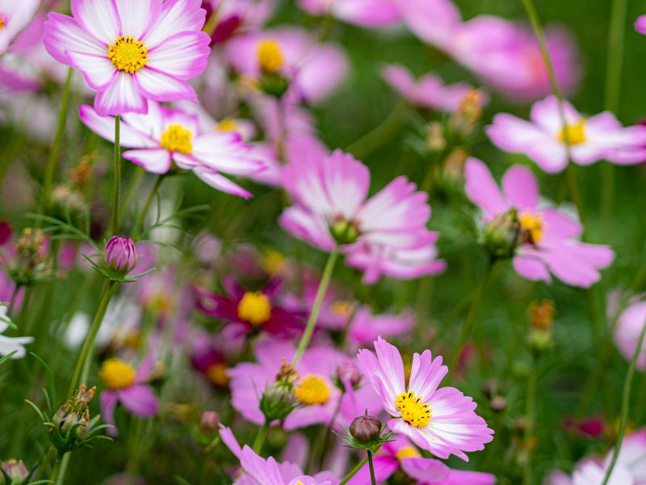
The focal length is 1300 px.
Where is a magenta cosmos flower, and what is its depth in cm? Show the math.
Position in the image: (178, 145)
Edges: (78, 112), (262, 169)
Apparent size = sqrt((262 - 78)**2 + (169 - 112)**2) = 193 px
Physical size ~ 7.6 cm
Depth = focal length * physical size / apparent size = 1300 * 7.6 / 193 = 51.2 cm
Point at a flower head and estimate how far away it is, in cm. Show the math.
Position in the image: (535, 229)
Edges: (466, 164), (595, 282)
Apparent size = sqrt((595 - 466)**2 + (282 - 164)**2) = 175 px
Physical size ~ 7.8 cm
Depth = focal length * physical size / apparent size = 1300 * 7.8 / 175 = 57.9 cm
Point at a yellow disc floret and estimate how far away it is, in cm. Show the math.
Position in the image: (127, 54)
Edges: (107, 46), (147, 62)
Apparent size = sqrt((147 - 107)**2 + (62 - 46)**2) = 43 px
Physical size ~ 1.6 cm
Depth = focal length * physical size / apparent size = 1300 * 1.6 / 43 = 48.4 cm
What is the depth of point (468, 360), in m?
0.686
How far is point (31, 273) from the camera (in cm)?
50.9
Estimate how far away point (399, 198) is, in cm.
55.0
